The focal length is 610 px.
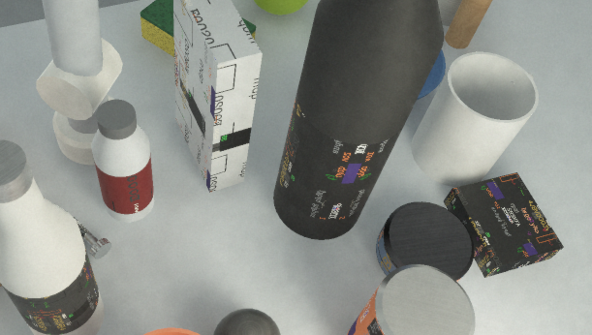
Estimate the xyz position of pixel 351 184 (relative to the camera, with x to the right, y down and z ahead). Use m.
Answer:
(0.045, 0.014, 0.502)

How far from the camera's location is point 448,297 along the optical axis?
0.447m

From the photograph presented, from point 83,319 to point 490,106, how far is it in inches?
17.62

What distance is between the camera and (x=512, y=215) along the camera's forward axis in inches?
23.58

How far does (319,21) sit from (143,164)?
19.5 cm

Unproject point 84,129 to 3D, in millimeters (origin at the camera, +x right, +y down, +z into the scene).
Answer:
(-197, -36, 562)

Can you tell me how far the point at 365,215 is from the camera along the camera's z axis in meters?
0.606

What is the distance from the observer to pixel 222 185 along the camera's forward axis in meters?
0.592

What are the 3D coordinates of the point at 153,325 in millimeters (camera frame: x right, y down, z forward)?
(-121, 135, 511)

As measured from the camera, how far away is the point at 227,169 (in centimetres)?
57.2

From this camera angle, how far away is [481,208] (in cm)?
59.8

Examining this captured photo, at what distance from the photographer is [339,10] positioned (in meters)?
0.391

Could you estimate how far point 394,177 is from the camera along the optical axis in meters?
0.637

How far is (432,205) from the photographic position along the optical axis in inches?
22.89
